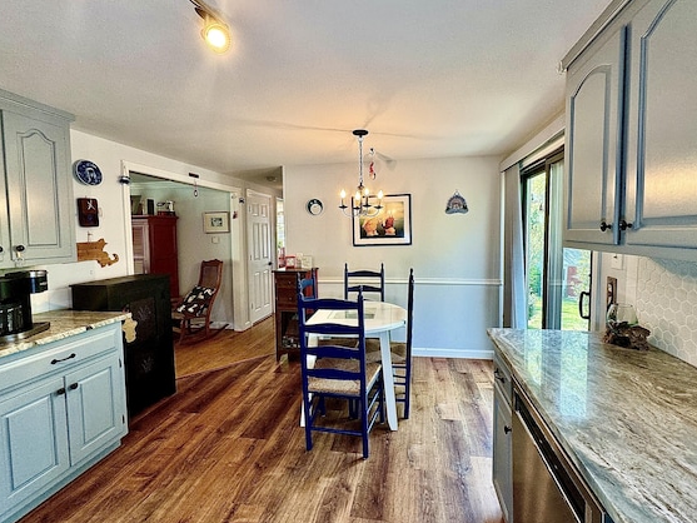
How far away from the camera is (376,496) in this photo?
79.2 inches

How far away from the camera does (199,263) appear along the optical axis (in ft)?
18.0

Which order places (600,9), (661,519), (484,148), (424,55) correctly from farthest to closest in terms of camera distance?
(484,148) > (424,55) > (600,9) > (661,519)

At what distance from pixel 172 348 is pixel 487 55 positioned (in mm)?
3434

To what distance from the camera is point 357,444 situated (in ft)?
8.21

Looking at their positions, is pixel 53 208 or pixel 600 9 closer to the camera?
pixel 600 9

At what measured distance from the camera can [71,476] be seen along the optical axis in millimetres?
2211

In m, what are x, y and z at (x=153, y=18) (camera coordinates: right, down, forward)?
(-0.76, -0.96, 1.36)

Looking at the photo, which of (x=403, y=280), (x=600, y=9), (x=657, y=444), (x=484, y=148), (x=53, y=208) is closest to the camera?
(x=657, y=444)

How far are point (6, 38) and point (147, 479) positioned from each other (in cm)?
241

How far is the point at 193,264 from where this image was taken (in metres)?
5.53

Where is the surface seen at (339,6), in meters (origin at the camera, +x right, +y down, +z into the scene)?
(-0.03, -0.96, 1.27)

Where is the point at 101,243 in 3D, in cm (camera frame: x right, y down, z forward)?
(-210, -16, 305)

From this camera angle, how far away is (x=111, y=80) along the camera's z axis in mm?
1932

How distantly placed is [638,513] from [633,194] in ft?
2.92

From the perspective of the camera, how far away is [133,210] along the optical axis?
5.23 metres

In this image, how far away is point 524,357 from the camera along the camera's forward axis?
148 cm

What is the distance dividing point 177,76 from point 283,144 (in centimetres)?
142

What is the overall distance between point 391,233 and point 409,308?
1.54 meters

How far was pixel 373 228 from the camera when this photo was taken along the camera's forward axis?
13.5ft

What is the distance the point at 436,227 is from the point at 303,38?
2865 millimetres

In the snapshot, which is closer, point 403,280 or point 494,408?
point 494,408

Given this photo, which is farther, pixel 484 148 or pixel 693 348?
pixel 484 148
